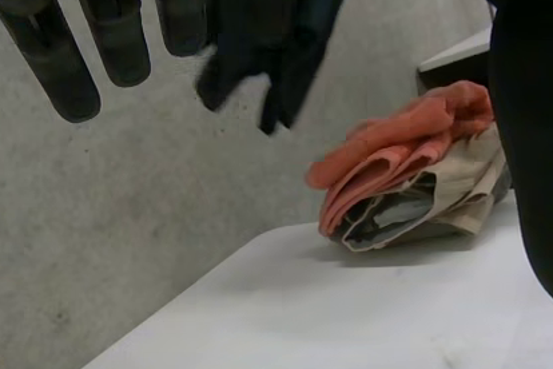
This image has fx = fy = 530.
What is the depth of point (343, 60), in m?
1.363
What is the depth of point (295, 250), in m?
0.833
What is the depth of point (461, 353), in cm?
42.8
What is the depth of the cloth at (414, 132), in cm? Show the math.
Real size ≈ 22.3 cm
Endpoints: (327, 191), (481, 87)
Size in pixels = √((481 − 327)² + (191 − 87)²) = 186 px
Depth = focal length × real size / size in pixels = 530 × 22.3 / 186 = 63.5 cm
